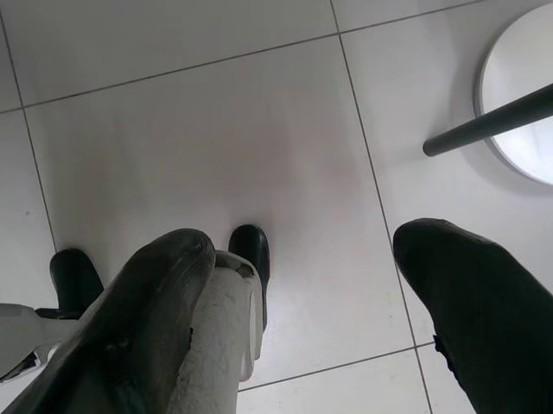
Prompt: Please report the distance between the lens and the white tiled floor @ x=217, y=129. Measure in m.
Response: ~0.619 metres

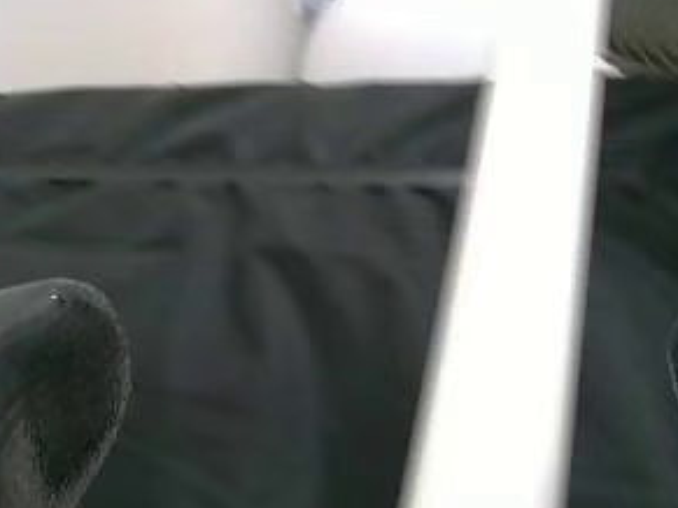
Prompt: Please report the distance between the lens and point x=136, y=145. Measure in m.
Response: ~0.552 metres

